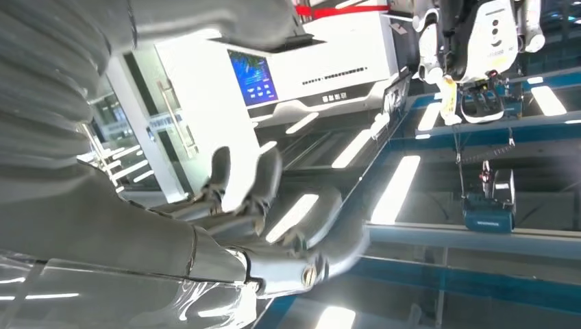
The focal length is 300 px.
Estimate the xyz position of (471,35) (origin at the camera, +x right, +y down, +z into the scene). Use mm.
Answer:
(941, -688, 1509)

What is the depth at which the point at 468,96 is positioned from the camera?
5.893ft

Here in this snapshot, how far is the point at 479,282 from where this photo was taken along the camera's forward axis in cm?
179.5

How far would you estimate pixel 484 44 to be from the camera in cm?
153.0

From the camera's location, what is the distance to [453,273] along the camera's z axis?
1.852 m

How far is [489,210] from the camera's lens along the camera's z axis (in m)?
1.870

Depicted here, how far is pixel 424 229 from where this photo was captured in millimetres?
2314

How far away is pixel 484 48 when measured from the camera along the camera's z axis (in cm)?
153.9

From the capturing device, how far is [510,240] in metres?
1.990

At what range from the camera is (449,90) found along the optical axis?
1.767 meters
